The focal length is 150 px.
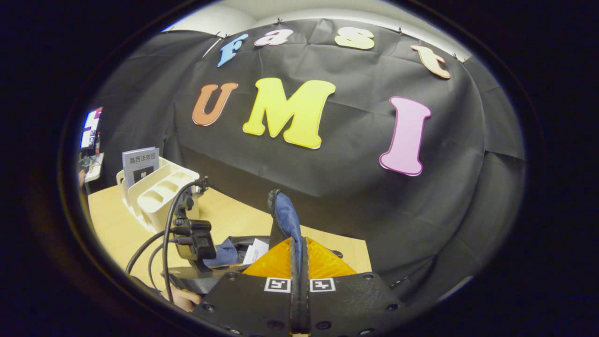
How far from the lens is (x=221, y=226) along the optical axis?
0.489 metres

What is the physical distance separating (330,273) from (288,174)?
0.515 metres

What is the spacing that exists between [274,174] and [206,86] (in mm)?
762

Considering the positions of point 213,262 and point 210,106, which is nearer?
point 213,262

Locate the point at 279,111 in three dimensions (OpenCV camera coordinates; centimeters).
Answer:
(-7.1, -31.7, 54.1)

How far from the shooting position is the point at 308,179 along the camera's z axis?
56.0 centimetres

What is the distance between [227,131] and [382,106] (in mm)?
658

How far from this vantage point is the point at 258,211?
66.3 centimetres

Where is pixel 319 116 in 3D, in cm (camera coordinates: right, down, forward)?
(8.0, -26.7, 49.8)

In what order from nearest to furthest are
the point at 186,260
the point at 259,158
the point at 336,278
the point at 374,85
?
the point at 336,278 < the point at 186,260 < the point at 374,85 < the point at 259,158

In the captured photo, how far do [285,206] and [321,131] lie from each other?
424 mm

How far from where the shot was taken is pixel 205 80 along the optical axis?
23.74 inches

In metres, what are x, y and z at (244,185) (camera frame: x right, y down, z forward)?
(-0.234, 0.013, 0.661)

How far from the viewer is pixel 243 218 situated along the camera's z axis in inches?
22.94

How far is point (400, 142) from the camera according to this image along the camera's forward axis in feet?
1.334

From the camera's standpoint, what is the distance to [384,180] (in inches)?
18.19

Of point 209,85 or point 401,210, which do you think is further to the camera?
point 209,85

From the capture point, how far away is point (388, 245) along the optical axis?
512mm

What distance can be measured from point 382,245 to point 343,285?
619 mm

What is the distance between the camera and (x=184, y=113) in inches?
27.28

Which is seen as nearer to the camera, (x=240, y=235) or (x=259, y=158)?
(x=240, y=235)

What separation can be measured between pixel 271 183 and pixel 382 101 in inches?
21.76

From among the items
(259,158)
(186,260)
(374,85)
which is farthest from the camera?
(259,158)
